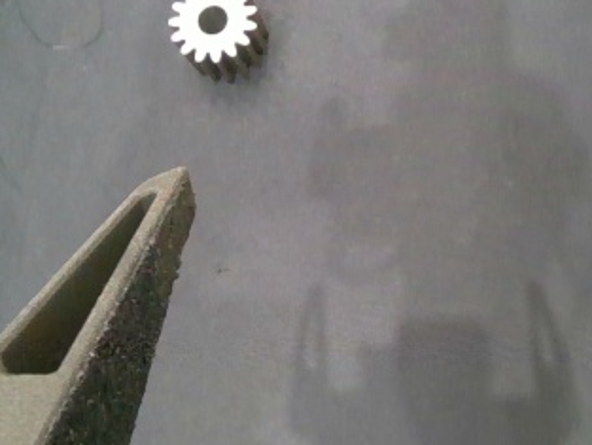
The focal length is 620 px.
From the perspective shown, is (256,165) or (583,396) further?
(256,165)

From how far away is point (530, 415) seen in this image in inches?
10.54

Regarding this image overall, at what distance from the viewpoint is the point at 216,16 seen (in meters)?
0.301

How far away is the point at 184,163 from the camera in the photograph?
1.027 feet

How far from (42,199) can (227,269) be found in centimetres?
10.2

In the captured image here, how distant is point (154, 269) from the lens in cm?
10.9

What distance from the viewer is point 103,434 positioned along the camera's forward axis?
87 mm

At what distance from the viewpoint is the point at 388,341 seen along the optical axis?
28.4cm

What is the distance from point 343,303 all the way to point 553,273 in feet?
0.325

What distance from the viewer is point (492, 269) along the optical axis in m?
0.279

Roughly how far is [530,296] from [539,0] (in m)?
0.146

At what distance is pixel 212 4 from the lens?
29.5cm

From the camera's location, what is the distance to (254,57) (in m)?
0.308

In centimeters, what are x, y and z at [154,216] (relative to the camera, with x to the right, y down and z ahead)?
(-2.4, -0.1, 11.1)

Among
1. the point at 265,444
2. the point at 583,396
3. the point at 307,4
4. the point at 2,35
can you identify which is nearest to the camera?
the point at 583,396

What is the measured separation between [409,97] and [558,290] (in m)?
0.117

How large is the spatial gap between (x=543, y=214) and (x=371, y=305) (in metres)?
0.092

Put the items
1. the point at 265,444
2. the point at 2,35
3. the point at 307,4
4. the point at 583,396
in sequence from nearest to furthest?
the point at 583,396
the point at 265,444
the point at 307,4
the point at 2,35

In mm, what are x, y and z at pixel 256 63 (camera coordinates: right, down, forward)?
(-19, -80, 313)

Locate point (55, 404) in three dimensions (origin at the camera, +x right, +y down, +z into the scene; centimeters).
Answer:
(-2.8, 2.2, 7.7)

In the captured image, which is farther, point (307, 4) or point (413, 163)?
point (307, 4)

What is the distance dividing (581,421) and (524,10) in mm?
198

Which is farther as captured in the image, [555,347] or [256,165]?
[256,165]
